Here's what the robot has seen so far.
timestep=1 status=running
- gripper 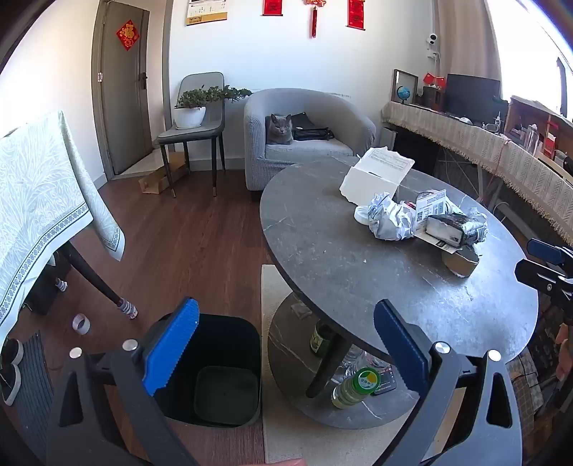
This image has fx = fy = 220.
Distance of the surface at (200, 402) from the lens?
Around 44.1 centimetres
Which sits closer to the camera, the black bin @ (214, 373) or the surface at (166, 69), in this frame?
The black bin @ (214, 373)
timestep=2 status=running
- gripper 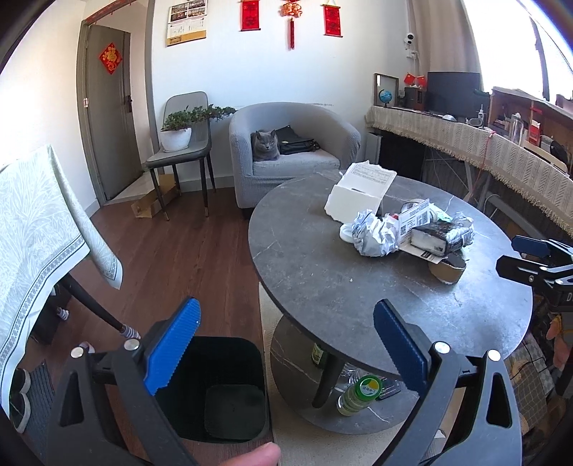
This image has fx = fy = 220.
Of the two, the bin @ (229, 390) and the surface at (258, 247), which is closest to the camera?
The surface at (258, 247)
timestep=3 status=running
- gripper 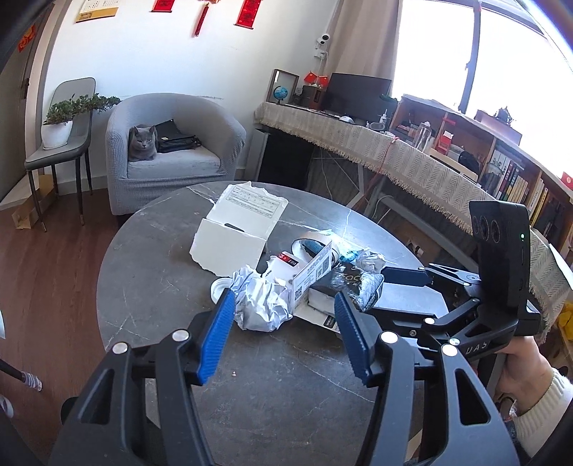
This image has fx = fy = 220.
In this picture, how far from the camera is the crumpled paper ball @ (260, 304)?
Around 16.3 centimetres
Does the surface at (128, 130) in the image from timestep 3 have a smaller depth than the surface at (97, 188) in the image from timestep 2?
Yes
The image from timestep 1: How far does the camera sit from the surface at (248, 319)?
Around 69.5 centimetres
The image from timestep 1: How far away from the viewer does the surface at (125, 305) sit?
Around 60.0 centimetres
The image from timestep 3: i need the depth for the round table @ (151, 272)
Around 19.2 centimetres
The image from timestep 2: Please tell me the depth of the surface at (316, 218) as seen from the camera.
Around 30.8 centimetres
